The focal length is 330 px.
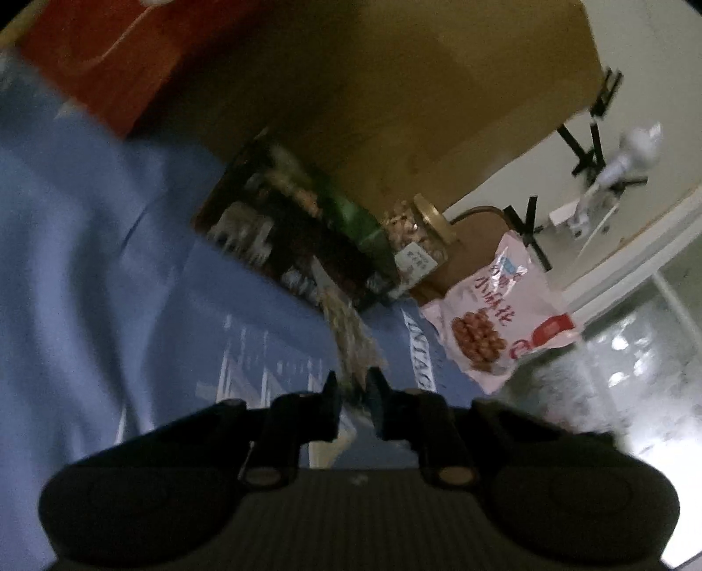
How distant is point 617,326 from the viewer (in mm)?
600

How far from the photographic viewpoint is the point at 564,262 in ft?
2.02

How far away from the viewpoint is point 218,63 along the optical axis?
28.7cm

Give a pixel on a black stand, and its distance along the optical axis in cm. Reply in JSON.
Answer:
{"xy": [586, 159], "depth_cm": 43.3}

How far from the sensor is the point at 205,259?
24.5cm

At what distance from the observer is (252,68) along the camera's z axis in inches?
11.85

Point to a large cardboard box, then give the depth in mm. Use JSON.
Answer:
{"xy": [395, 88], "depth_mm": 344}

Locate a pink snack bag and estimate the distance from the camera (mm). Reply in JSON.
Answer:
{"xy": [496, 325], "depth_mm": 518}

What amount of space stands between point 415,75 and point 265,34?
0.19 meters

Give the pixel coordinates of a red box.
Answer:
(110, 57)

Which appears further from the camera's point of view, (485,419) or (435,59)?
(435,59)

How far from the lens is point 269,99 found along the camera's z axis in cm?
33.6

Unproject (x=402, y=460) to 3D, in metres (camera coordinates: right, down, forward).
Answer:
(0.043, 0.157, 0.297)

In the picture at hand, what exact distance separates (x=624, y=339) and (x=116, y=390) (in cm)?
87.6

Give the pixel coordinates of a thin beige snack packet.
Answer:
[347, 334]

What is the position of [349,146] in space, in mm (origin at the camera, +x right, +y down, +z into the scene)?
(-13, -206, 400)

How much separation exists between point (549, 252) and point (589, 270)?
18.1 cm

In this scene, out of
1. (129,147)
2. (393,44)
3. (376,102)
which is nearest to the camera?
(129,147)

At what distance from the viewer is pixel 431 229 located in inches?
16.65

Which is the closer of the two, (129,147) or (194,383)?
(194,383)

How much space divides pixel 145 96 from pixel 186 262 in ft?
0.55

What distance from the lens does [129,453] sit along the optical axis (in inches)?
2.27
